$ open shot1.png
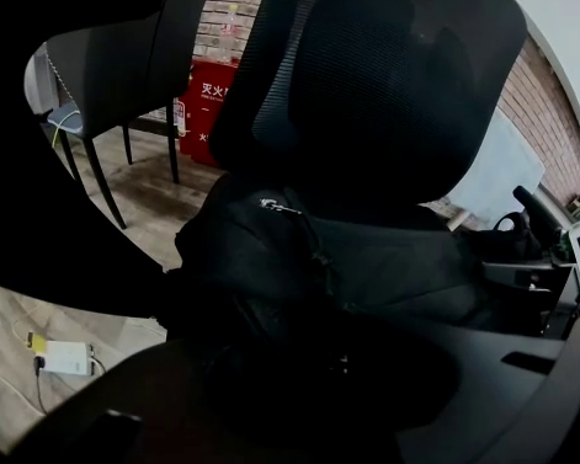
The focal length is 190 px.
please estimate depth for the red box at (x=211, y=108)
73.0 cm
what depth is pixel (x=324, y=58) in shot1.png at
16.6 cm
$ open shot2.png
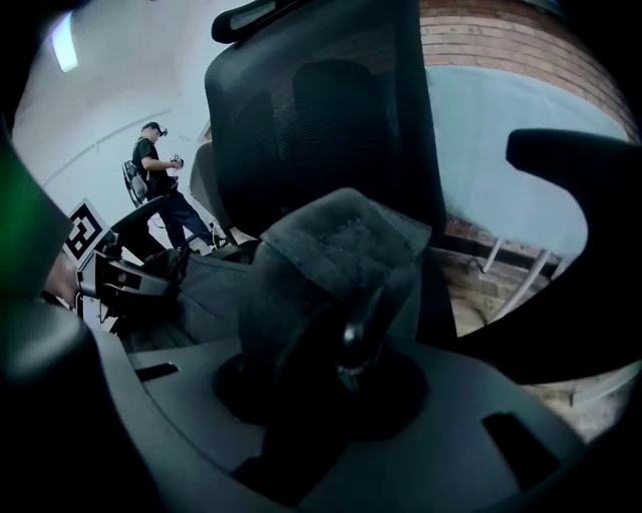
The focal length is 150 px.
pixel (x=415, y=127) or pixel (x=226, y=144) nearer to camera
pixel (x=415, y=127)
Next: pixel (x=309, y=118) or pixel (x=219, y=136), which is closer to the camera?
pixel (x=309, y=118)
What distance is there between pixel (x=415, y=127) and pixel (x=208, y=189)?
76.2 cm
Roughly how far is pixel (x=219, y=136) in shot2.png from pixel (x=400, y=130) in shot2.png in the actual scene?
36.2 cm
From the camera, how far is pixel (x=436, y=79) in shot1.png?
16.8 cm
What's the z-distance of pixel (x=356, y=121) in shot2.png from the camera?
15.8 cm
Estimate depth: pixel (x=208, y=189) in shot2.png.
55.4 cm
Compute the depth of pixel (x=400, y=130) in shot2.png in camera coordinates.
14.2 cm
